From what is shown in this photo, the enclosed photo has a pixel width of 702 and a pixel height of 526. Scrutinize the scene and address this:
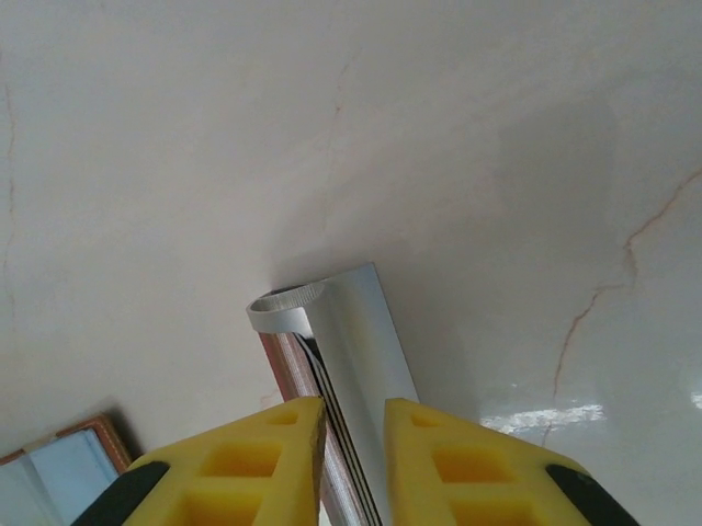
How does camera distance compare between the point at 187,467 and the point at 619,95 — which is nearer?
the point at 187,467

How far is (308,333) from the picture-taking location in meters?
0.12

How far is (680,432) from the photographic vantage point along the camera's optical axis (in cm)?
11.9

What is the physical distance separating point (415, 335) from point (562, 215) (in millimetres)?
59

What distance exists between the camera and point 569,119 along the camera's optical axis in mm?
113

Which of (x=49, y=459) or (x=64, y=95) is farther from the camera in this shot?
(x=49, y=459)

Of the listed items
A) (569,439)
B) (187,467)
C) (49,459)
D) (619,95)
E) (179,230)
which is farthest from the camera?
(49,459)

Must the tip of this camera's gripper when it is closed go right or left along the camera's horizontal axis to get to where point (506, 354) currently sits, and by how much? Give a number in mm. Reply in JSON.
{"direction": "right", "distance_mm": 48}

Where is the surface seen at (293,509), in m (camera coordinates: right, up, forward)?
(-0.007, -0.032, 0.056)

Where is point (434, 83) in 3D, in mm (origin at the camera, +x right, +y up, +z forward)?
(25, 52, 124)

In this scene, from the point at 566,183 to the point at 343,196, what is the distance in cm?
6.6

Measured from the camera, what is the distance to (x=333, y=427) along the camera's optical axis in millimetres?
125

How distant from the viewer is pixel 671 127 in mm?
105

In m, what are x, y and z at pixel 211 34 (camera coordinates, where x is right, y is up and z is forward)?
(-0.048, 0.080, 0.149)

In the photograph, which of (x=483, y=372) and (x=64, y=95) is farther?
(x=64, y=95)

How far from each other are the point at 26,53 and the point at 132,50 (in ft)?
0.20

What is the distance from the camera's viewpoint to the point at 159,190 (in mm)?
174

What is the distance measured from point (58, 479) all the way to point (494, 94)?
0.945 feet

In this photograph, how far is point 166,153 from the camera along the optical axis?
168mm

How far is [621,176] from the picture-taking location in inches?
4.37

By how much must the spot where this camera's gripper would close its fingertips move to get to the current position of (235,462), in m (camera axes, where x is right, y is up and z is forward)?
(-0.021, 0.000, -0.021)

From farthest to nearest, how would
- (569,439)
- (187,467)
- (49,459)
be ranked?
(49,459), (569,439), (187,467)

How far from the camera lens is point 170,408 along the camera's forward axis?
0.664 ft

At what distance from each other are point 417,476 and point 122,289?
17.8 cm

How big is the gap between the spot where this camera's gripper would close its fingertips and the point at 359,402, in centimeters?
3.6

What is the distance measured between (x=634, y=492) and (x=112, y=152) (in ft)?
0.73

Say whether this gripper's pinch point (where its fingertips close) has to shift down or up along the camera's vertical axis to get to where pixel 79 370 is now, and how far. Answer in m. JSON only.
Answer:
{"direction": "down", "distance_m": 0.023}
